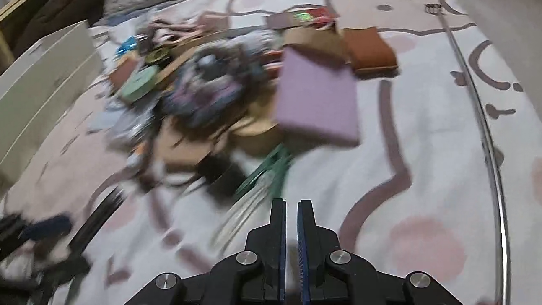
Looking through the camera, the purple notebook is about 196 mm away.
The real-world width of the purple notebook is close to 65 mm.
